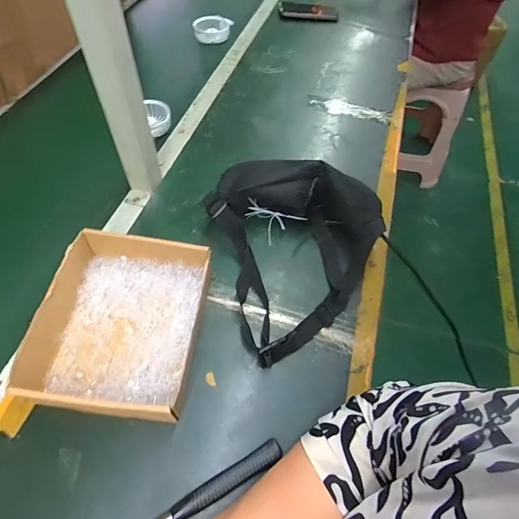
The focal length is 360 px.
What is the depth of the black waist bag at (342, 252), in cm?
52.2
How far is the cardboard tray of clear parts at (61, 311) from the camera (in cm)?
44.7
